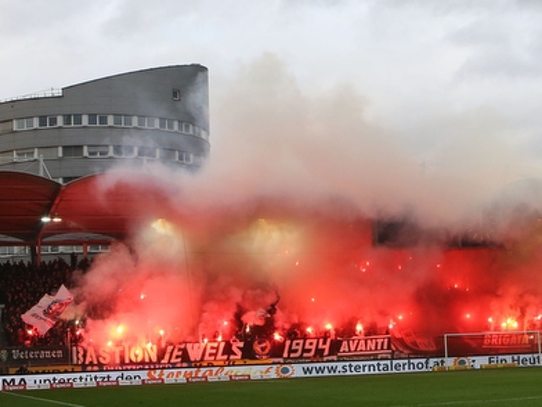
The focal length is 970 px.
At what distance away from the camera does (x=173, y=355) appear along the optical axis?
51.4 meters

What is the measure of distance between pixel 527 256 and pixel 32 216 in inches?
1162

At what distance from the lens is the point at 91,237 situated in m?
66.5

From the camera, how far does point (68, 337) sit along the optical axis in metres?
52.4

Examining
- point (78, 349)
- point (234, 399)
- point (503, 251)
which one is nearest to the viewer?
point (234, 399)

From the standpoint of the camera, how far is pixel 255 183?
50.1 metres

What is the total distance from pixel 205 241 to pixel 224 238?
108 centimetres

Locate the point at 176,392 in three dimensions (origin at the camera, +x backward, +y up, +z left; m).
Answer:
(-37.96, -7.27, 3.58)

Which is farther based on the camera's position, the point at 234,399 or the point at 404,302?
the point at 404,302

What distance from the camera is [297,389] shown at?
119 ft

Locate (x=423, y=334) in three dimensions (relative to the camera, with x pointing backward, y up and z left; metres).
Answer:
(-57.11, -7.79, -9.08)

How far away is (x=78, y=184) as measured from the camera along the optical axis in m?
49.8

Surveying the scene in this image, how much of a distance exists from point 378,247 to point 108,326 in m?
15.7

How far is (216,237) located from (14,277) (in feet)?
39.1

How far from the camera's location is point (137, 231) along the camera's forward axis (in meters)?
57.8

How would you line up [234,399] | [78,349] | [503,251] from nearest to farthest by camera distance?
[234,399] < [78,349] < [503,251]

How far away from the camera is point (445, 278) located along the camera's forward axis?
59.2m

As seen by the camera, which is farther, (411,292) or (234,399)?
(411,292)

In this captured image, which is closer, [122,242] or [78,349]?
[78,349]

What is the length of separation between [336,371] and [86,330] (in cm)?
1409

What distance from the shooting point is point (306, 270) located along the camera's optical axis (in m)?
56.1

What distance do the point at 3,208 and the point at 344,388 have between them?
987 inches

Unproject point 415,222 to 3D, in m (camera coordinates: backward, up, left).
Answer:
(-55.19, -1.07, -8.28)
